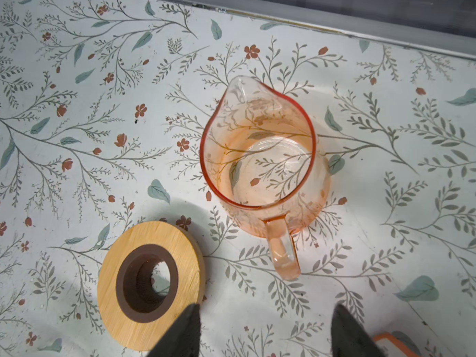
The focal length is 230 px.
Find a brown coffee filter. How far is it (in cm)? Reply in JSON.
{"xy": [139, 313], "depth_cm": 19.6}
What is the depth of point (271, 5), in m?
0.288
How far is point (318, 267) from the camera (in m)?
0.203
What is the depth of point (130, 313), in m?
0.198
